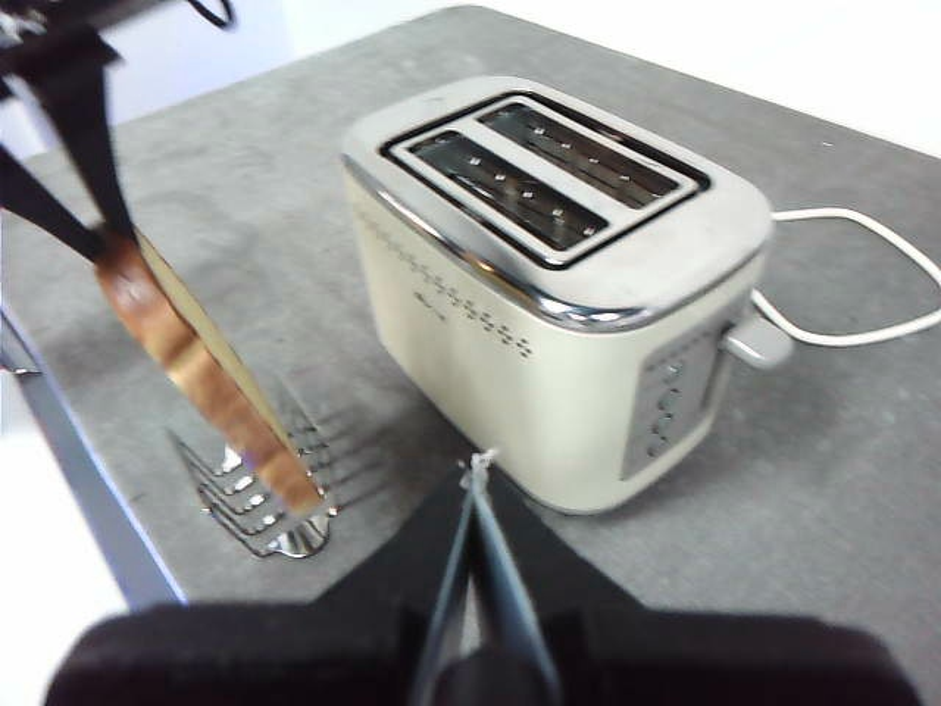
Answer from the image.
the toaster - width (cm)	27.8
